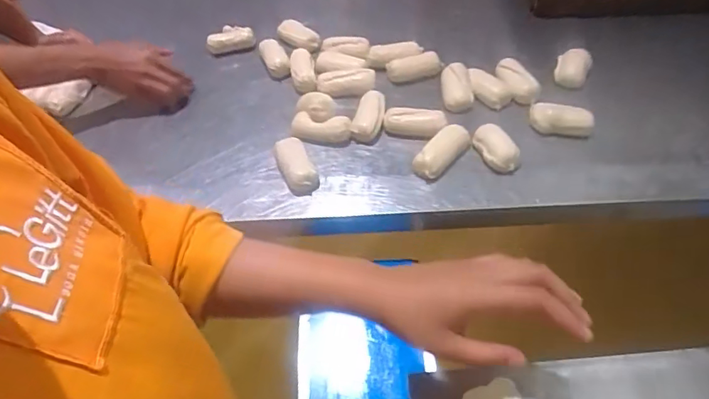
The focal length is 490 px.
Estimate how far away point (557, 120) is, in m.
0.710
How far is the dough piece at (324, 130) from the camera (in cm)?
76.2
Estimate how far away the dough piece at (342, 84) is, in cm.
83.9
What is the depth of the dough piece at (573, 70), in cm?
80.3
